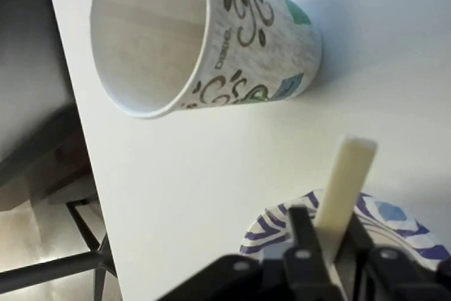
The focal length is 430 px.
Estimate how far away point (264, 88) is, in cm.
23.8
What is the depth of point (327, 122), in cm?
27.2
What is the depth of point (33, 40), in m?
1.018
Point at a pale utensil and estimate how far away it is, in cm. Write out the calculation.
Pixel: (347, 182)
Edge pixels: (323, 193), (355, 204)
Span in pixels = √((355 − 323)² + (204 − 193)²) = 34 px
Actual span ≈ 1.2 cm
Depth = focal length × actual span / span in pixels = 430 × 1.2 / 34 = 15.2 cm
